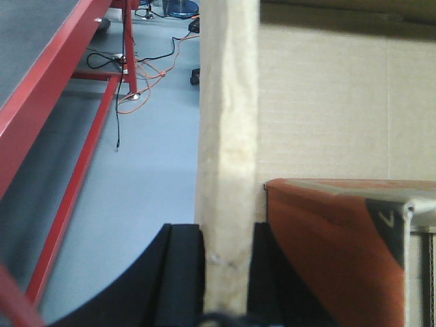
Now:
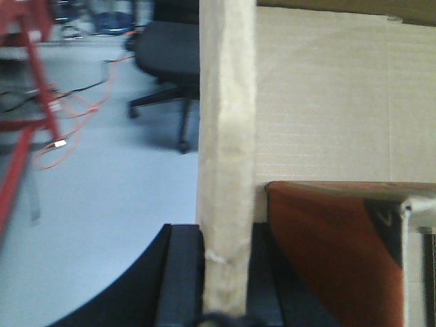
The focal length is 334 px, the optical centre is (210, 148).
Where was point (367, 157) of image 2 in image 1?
[366, 155]
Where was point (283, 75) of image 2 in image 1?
[282, 74]
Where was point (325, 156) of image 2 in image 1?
[324, 154]
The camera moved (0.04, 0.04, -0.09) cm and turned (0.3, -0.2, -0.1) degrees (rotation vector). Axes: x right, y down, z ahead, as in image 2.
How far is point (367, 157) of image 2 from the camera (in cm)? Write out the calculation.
In image 1: (366, 155)
Lens distortion: small
Without the rotation = (366, 155) rotated by (-0.3, 0.2, 0.1) degrees = (367, 157)
Shift in x = 367 − 367 = 0 px, too small to triangulate
Depth ≈ 27.8 cm
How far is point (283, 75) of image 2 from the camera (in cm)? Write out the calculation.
In image 1: (282, 74)
Lens distortion: small
Without the rotation = (282, 74) rotated by (-0.3, 0.2, 0.1) degrees = (283, 76)
Shift in y = 76 − 75 = 1 px, too small to triangulate
Depth ≈ 27.6 cm
